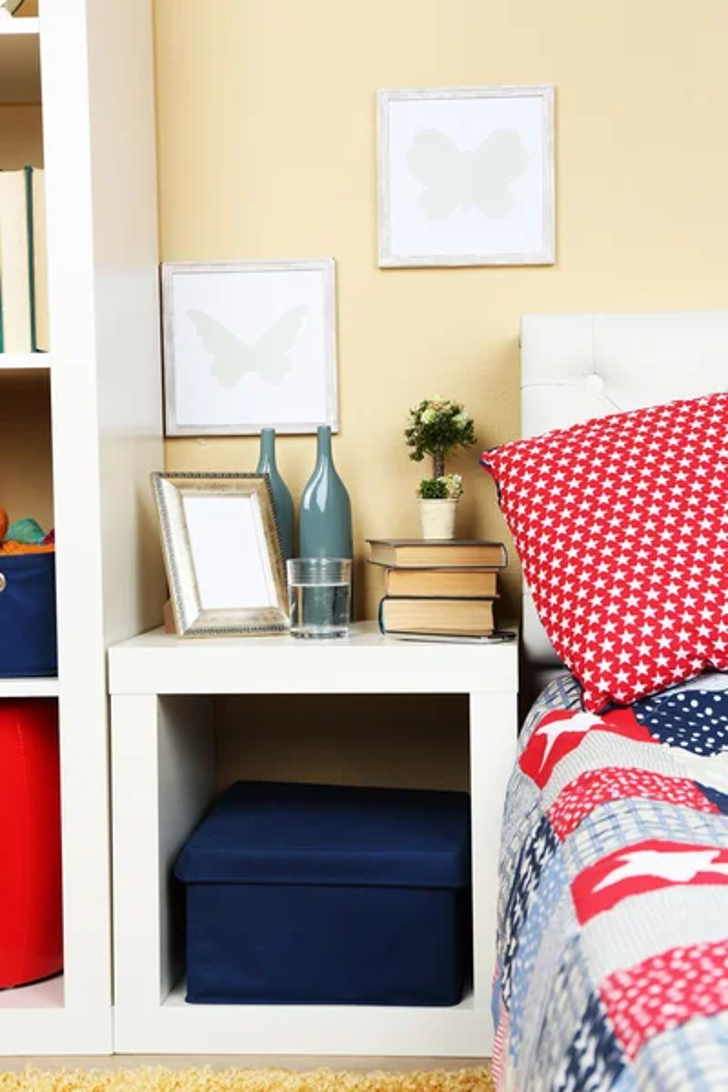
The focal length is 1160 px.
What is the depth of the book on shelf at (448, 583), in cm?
174.8
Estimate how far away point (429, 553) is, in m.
1.766
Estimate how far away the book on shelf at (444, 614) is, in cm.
174.0
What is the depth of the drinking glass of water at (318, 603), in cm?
177.1
